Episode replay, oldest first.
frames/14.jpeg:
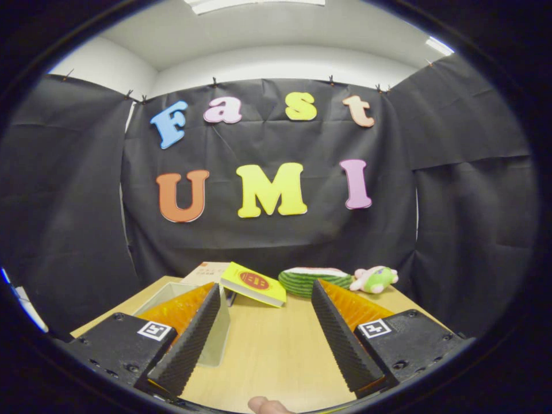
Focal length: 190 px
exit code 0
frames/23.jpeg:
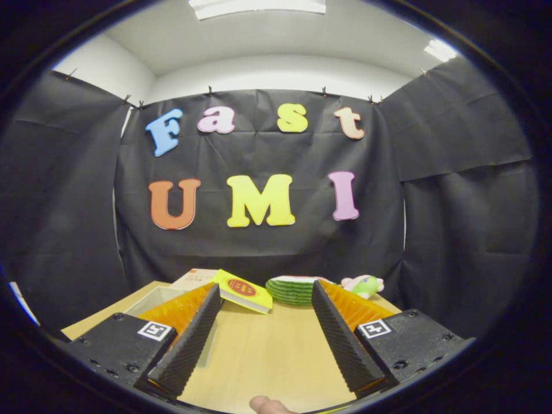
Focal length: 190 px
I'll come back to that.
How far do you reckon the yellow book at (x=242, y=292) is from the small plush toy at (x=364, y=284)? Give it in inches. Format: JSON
{"value_in": 18.7}

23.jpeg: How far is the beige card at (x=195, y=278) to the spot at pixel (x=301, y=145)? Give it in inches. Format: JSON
{"value_in": 37.6}

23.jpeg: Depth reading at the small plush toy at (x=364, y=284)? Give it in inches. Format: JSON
{"value_in": 22.7}

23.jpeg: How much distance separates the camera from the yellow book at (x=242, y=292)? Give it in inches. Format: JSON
{"value_in": 25.3}

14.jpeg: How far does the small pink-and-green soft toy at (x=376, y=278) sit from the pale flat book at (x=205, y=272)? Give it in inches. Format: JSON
{"value_in": 27.4}

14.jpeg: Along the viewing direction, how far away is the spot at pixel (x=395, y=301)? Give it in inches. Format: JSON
{"value_in": 20.5}

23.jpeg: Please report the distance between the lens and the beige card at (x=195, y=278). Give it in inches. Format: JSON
{"value_in": 28.3}

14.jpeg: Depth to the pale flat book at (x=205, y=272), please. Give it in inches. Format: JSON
{"value_in": 28.2}

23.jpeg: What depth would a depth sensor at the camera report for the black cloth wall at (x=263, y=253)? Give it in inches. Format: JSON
{"value_in": 36.6}

